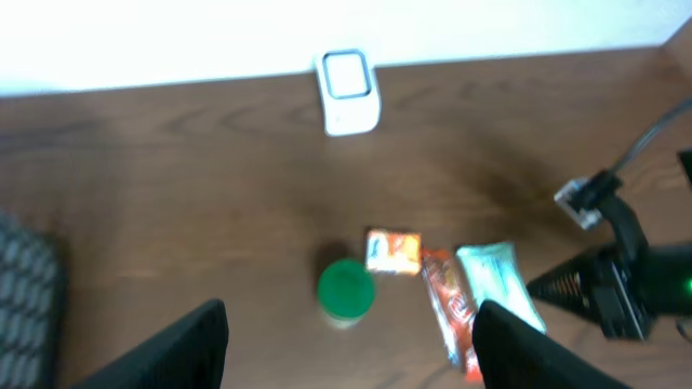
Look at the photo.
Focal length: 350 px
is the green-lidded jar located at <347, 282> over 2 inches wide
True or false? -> True
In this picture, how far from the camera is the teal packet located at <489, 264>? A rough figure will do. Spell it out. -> Nineteen inches
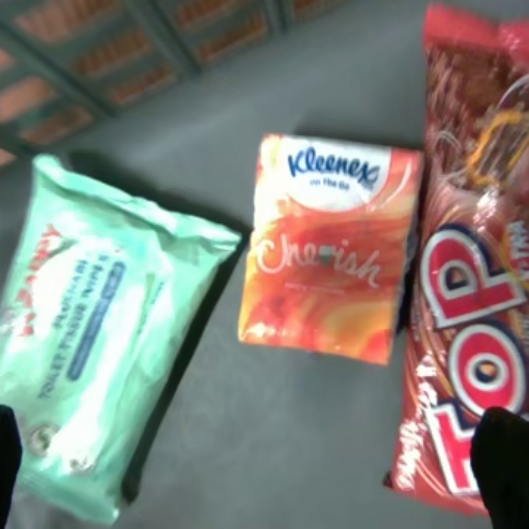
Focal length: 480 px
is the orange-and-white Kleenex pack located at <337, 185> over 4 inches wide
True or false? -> False
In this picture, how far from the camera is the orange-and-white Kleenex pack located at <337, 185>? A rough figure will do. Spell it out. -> Six inches
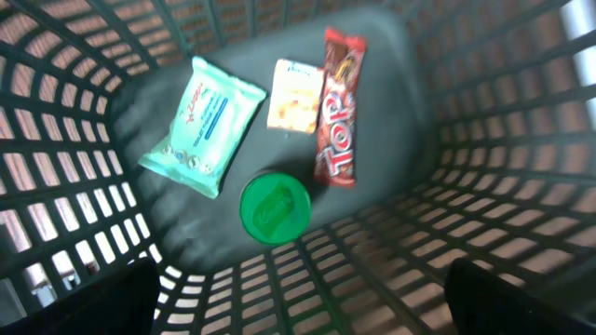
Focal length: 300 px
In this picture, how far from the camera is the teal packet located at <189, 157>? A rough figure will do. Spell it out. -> Twelve inches
